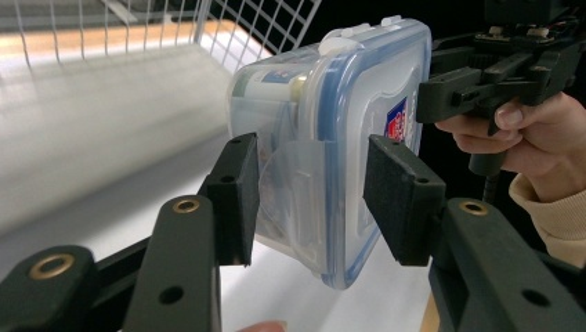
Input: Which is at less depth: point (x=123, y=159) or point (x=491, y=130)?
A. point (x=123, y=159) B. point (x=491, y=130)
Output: B
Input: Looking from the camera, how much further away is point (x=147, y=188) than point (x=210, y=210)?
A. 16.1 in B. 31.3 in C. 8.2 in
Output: C
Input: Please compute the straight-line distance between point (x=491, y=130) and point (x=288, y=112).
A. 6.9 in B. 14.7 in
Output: A
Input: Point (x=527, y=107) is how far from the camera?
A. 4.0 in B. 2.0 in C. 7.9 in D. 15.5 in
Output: C
